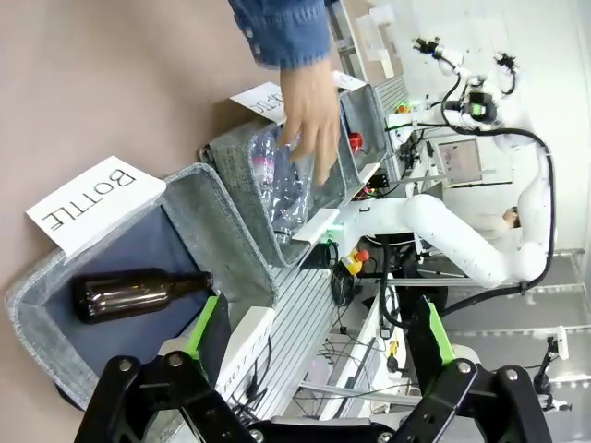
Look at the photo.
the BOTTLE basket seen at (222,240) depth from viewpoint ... 0.45 meters
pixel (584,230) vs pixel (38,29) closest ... pixel (38,29)
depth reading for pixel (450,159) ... 2.44 meters
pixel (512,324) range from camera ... 2.48 meters
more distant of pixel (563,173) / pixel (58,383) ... pixel (563,173)
